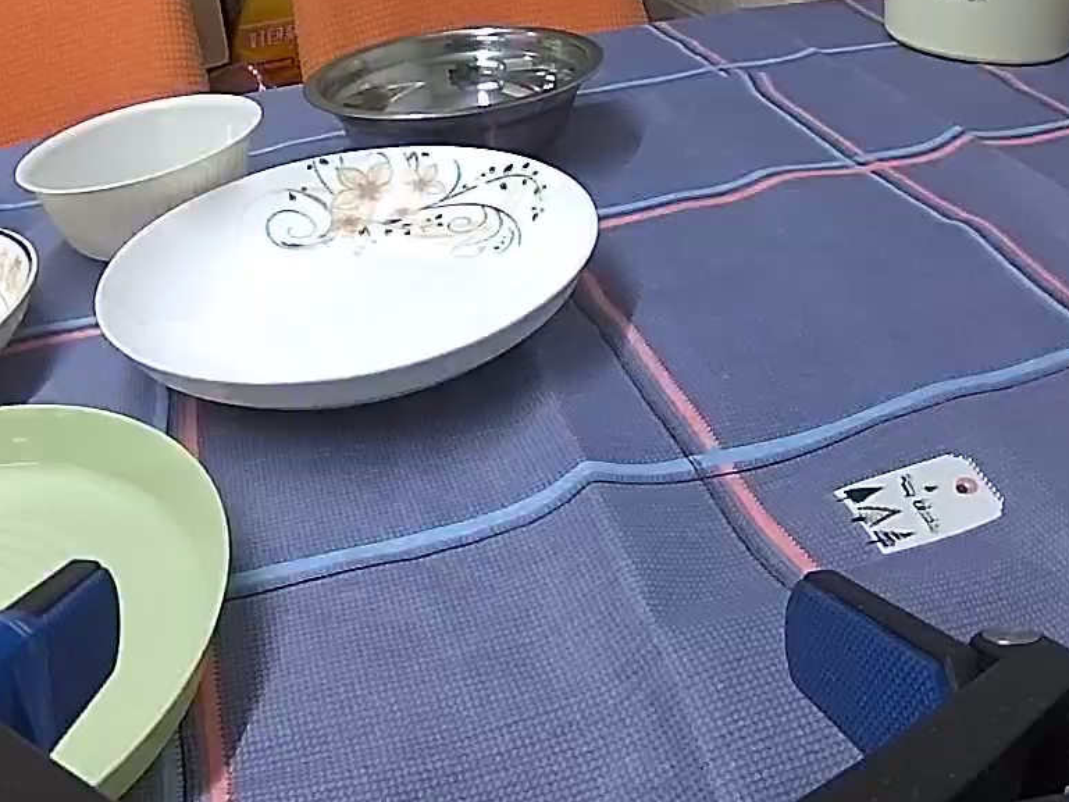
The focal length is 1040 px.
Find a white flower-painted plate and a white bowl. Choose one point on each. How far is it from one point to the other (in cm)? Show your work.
White flower-painted plate: at (362, 275), depth ≈ 39.8 cm
White bowl: at (99, 156), depth ≈ 48.1 cm
Difference in the image plane ≈ 15.2 cm
Depth difference = 48.1 − 39.8 = 8.3 cm
Distance = √(difference in the image plane² + depth difference²) = √(15.2² + 8.3²) = 17.3 cm
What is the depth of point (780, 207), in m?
0.41
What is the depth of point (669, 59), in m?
0.60
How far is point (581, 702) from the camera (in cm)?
21.2
